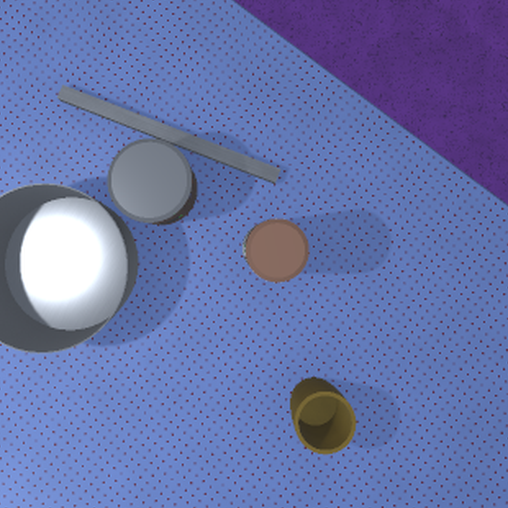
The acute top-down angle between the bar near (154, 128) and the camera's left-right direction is 21°.
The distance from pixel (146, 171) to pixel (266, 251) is 12.5 cm.
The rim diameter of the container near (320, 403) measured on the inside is 4.8 cm.
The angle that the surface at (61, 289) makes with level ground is 0°.
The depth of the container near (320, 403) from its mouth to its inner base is 6.8 cm.
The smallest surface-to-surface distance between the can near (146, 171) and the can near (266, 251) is 6.1 cm.
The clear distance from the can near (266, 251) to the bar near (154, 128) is 4.0 cm.
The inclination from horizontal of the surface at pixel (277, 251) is 0°.
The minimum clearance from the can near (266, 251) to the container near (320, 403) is 10.8 cm.
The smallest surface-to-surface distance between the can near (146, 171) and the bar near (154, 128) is 1.0 cm.
